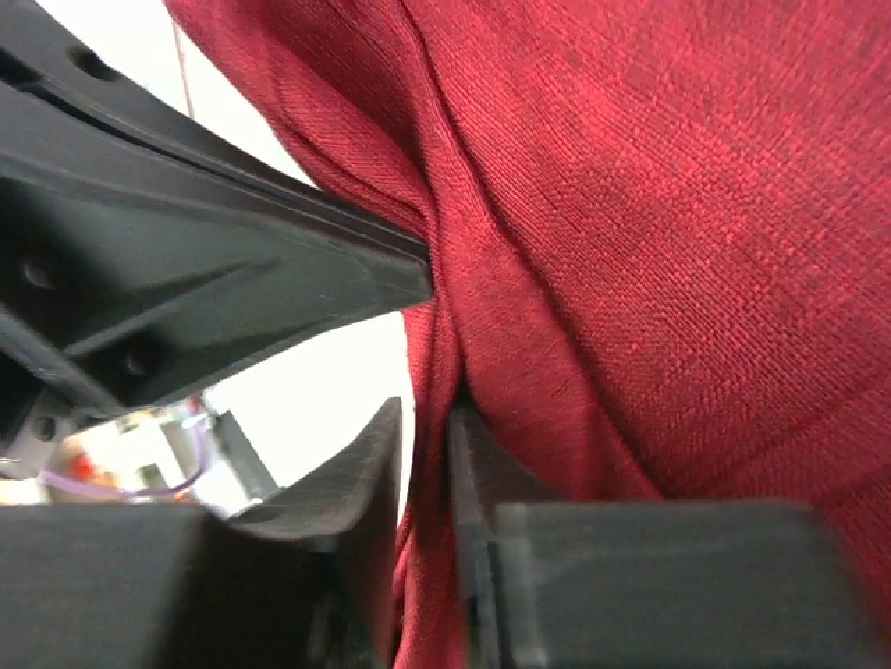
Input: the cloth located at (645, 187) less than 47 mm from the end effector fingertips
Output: No.
